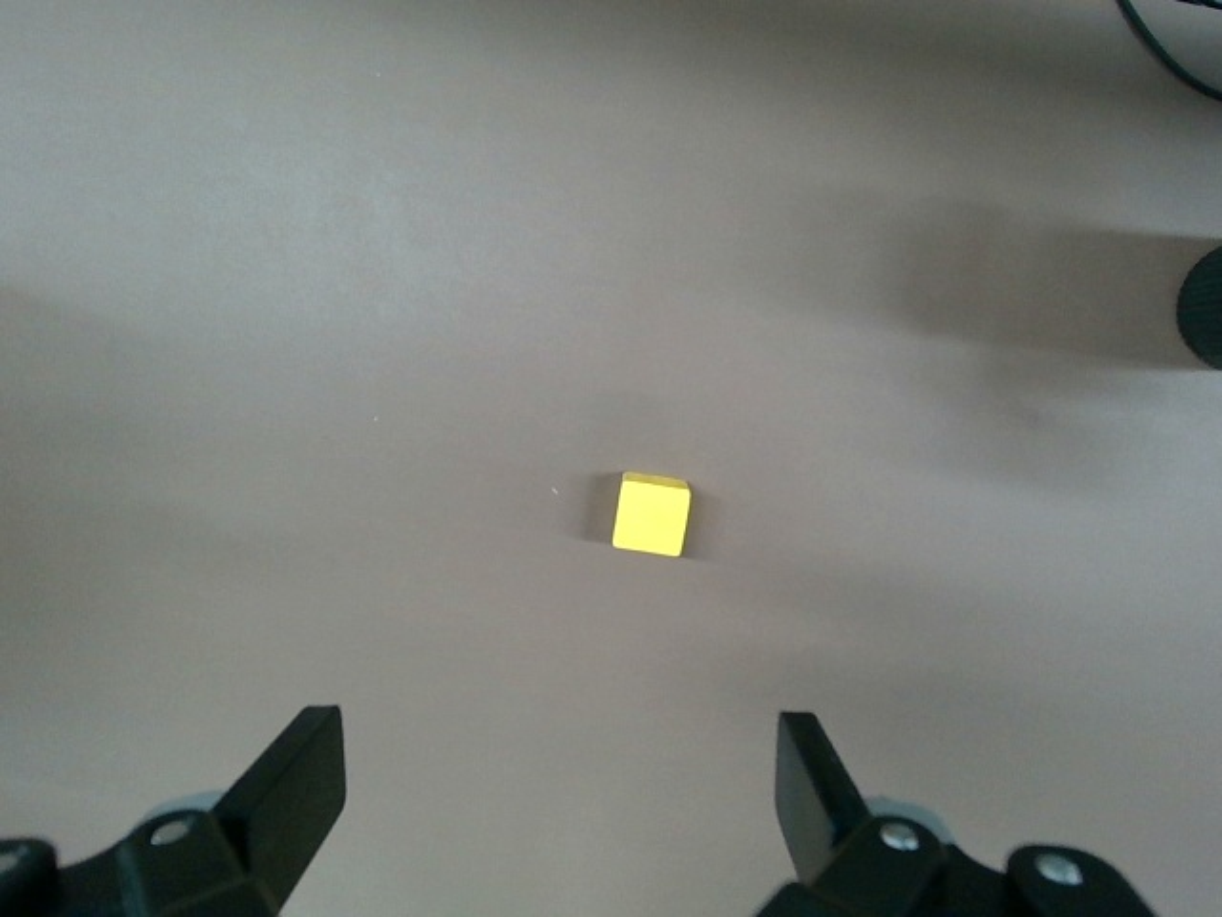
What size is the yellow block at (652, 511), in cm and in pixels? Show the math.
Physical size ~ 5.4 cm
Edge pixels: (646, 550), (658, 477)
Size in the image = sqrt((658 - 646)**2 + (550 - 477)**2) = 74 px
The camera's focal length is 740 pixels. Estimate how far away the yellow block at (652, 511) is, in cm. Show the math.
Depth = focal length * physical size / size in the image = 740 * 5.4 / 74 = 54.0 cm
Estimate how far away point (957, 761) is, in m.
0.588
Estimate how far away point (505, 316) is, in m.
0.558
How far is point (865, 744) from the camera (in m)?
0.589
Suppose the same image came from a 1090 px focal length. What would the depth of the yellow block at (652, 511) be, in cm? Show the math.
Depth = focal length * physical size / size in the image = 1090 * 5.4 / 74 = 79.5 cm
